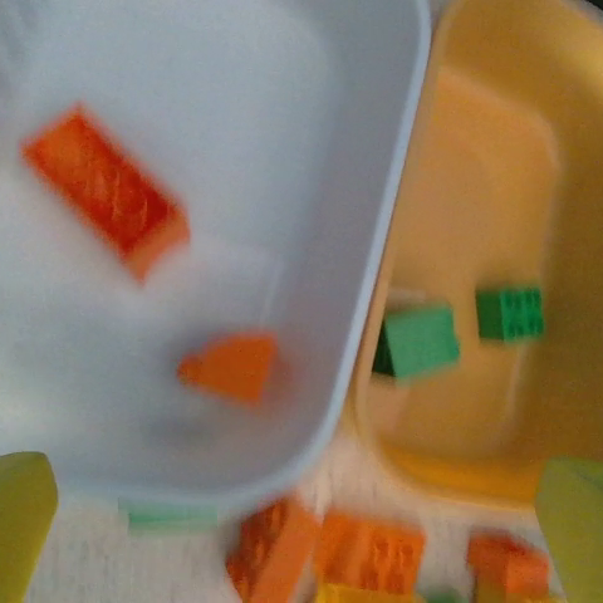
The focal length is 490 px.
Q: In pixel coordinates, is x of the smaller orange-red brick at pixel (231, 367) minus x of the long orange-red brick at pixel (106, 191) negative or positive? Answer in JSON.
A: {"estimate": "positive"}
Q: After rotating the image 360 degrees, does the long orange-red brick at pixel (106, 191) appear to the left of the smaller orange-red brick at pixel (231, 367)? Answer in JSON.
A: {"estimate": "yes"}
